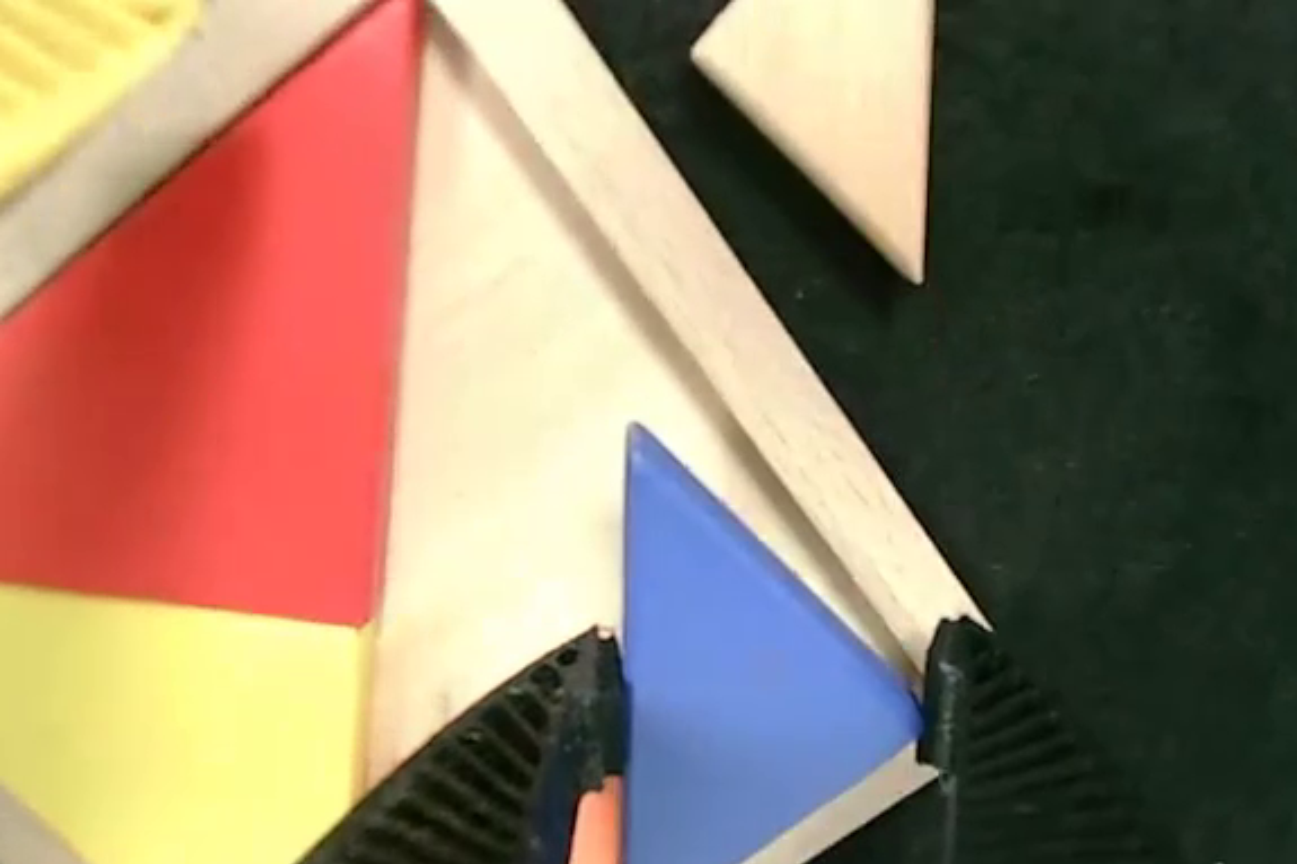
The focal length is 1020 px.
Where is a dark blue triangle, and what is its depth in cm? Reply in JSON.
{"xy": [716, 732], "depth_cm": 12.3}
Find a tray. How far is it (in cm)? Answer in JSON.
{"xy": [745, 341], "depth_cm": 12.4}
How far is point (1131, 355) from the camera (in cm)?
13.0
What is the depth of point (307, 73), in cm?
10.9
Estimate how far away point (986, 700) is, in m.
0.110
